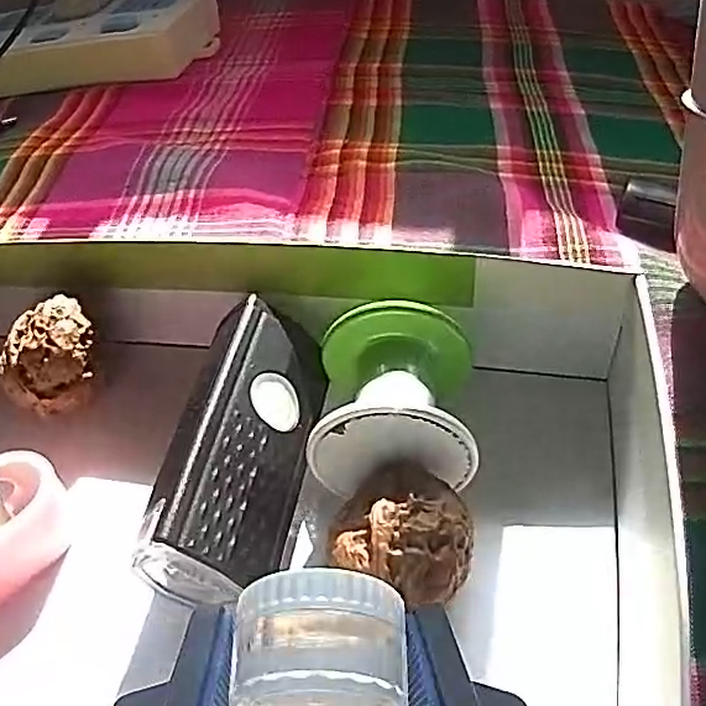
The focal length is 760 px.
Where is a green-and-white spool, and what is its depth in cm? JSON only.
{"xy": [397, 388], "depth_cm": 14.4}
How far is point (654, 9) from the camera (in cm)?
35.7
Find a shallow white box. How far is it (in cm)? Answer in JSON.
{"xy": [644, 475], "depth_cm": 13.9}
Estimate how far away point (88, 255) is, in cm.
18.4
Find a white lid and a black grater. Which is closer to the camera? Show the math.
White lid: pixel (317, 642), depth ≈ 10.6 cm
Black grater: pixel (236, 463), depth ≈ 14.6 cm
Depths: 10.6 < 14.6
Closer: white lid
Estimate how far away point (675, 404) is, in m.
0.176
